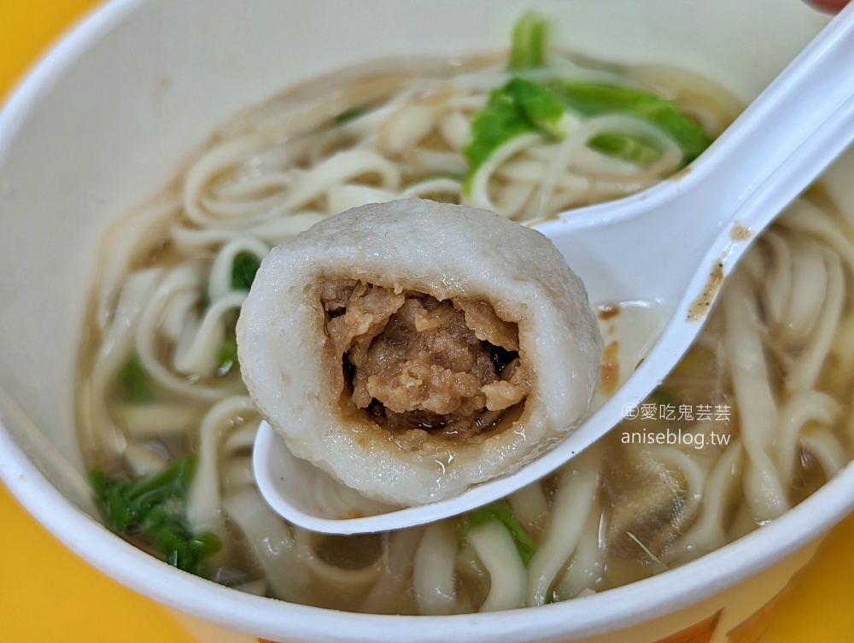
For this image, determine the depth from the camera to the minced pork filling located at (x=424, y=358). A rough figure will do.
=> The depth of the minced pork filling located at (x=424, y=358) is 13 cm.
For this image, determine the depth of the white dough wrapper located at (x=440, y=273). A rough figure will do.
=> The depth of the white dough wrapper located at (x=440, y=273) is 12 cm.
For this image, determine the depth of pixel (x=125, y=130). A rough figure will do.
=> The depth of pixel (x=125, y=130) is 17 cm.
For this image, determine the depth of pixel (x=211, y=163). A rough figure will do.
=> The depth of pixel (x=211, y=163) is 19 cm.
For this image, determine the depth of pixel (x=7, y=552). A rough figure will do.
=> The depth of pixel (x=7, y=552) is 16 cm.
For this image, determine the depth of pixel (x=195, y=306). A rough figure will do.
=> The depth of pixel (x=195, y=306) is 17 cm.
